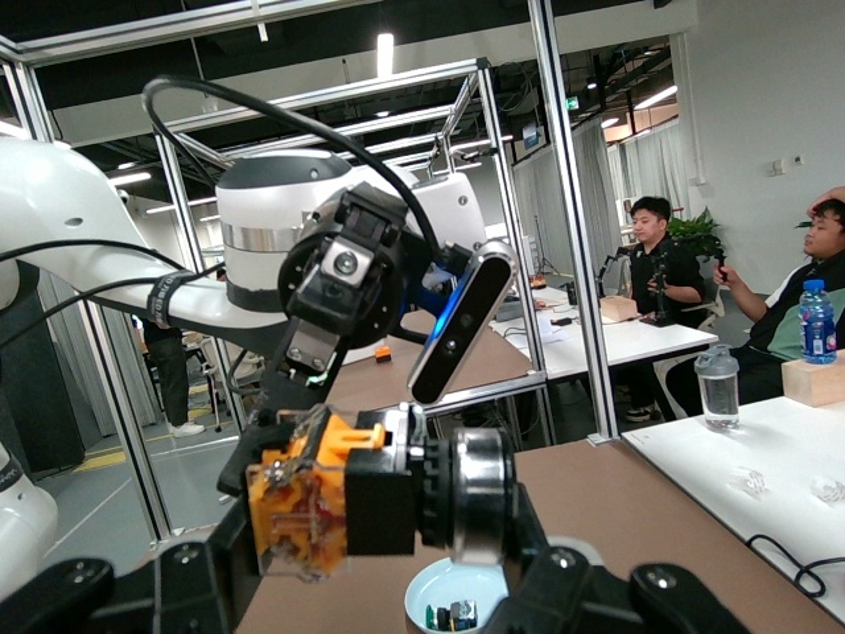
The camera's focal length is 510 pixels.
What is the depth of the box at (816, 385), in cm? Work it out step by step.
Physical span ≈ 10.3 cm
Opposite edges: (812, 364), (820, 405)
Apparent span = √((820 − 812)² + (405 − 364)²) = 42 px
Depth = focal length × physical span ÷ apparent span = 510 × 10.3 ÷ 42 = 125.1 cm
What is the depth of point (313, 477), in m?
0.120
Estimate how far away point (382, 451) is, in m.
0.126
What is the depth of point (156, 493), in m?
1.283
